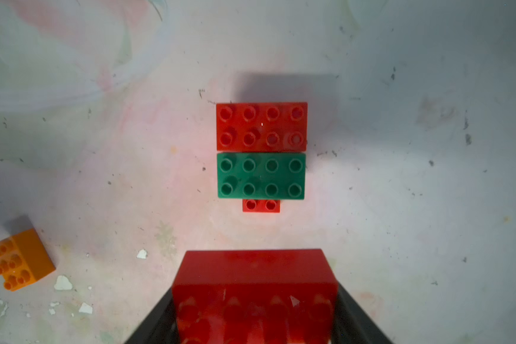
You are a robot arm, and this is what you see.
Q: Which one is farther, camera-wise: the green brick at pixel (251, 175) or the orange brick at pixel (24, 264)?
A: The orange brick.
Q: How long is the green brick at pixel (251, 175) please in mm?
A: 61 mm.
